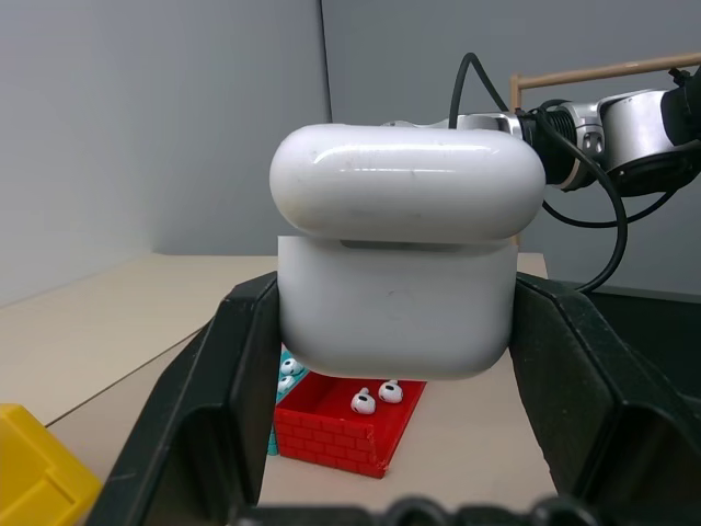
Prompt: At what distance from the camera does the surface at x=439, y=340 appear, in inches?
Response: ~3.3 in

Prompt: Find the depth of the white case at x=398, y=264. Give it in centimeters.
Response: ~8.4 cm

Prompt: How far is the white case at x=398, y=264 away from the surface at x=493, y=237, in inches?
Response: ~0.7 in

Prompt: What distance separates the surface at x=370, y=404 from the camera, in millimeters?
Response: ~305 mm

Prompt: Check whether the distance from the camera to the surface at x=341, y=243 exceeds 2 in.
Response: yes

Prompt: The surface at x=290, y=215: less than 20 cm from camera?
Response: yes

